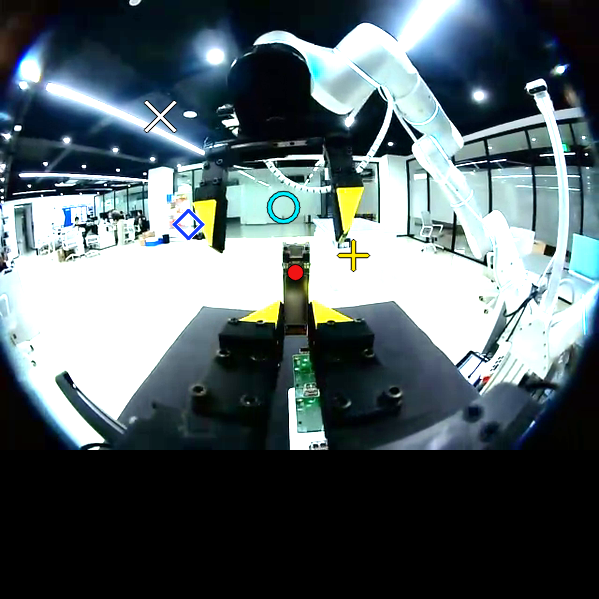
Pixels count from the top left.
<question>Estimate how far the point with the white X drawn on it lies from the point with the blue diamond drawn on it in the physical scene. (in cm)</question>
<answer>324 cm</answer>
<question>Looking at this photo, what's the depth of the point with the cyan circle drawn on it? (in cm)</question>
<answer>575 cm</answer>
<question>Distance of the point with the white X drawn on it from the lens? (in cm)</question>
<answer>240 cm</answer>
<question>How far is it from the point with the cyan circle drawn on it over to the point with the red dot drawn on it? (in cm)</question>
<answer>568 cm</answer>
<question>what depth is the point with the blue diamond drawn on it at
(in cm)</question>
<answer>494 cm</answer>
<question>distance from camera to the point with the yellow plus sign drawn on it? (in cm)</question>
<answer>224 cm</answer>
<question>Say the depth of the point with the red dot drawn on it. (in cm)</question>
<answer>12 cm</answer>
